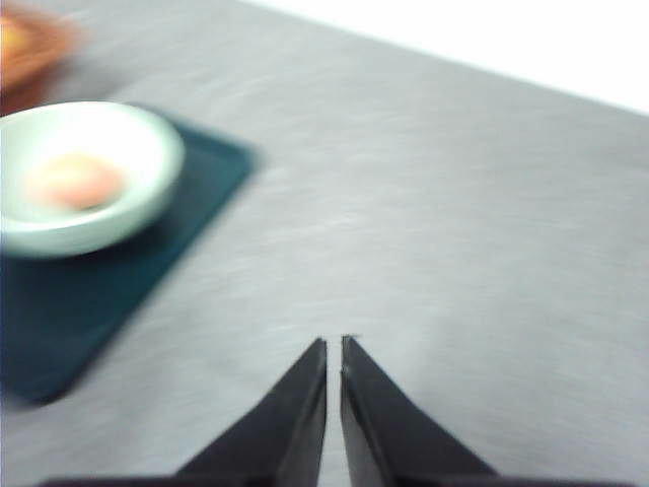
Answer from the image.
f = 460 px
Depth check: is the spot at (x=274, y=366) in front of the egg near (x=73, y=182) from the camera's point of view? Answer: yes
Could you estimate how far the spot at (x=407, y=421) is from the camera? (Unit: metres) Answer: 0.081 metres
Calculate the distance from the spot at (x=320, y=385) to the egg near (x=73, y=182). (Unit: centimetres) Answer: 33.4 centimetres
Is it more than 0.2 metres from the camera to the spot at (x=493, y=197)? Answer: yes
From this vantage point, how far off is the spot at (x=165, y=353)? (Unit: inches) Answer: 11.7 inches
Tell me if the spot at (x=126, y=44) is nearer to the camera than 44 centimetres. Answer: no
